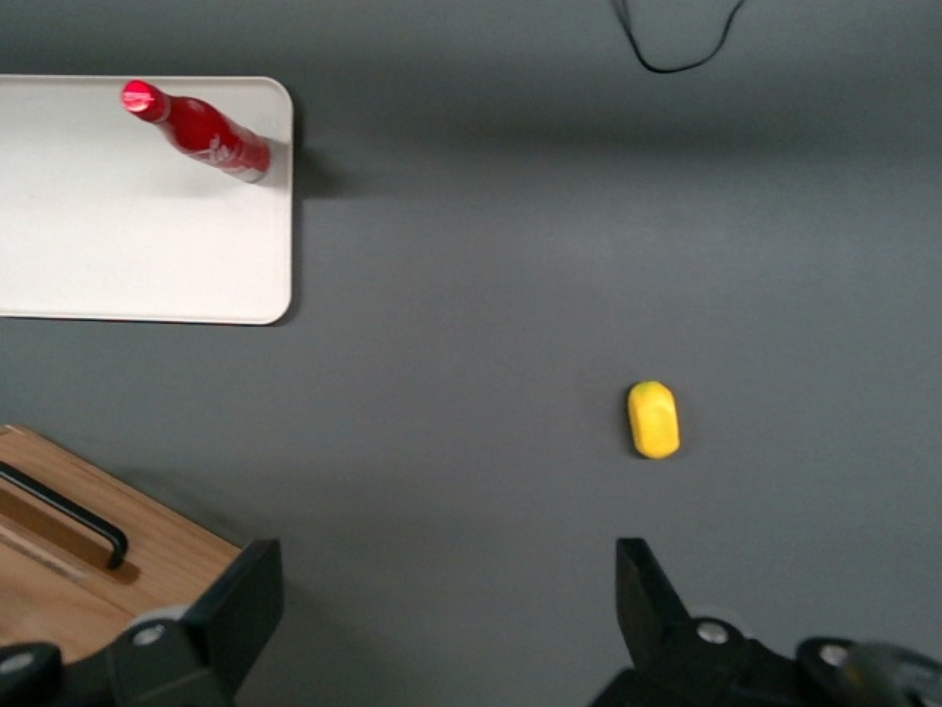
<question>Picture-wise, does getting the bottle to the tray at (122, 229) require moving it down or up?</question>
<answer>Down.</answer>
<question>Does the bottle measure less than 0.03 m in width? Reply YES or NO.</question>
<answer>NO.</answer>
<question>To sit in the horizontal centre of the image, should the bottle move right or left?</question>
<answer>Right.</answer>
